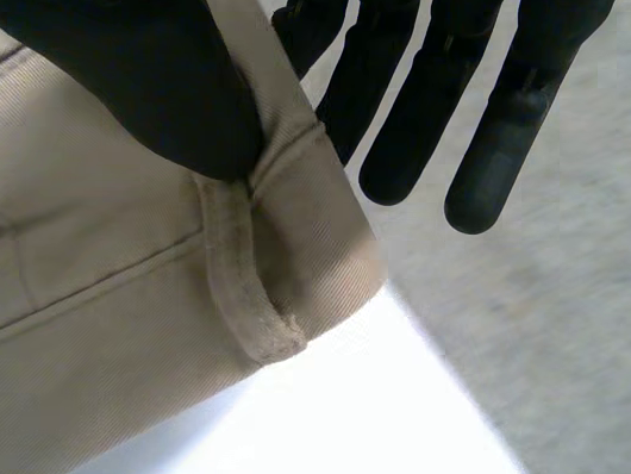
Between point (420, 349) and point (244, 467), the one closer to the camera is point (244, 467).
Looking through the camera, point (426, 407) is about 553 millimeters away.
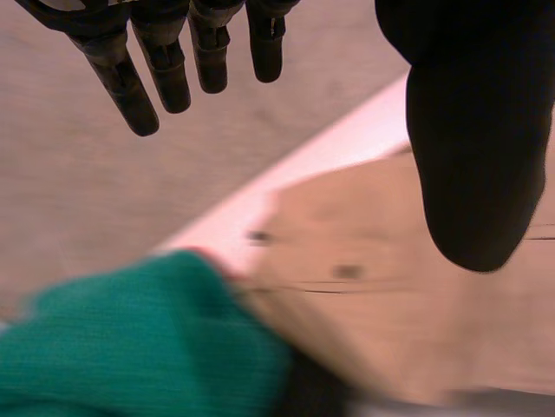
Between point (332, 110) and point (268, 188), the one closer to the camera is point (268, 188).
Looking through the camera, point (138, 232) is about 645 millimeters away.
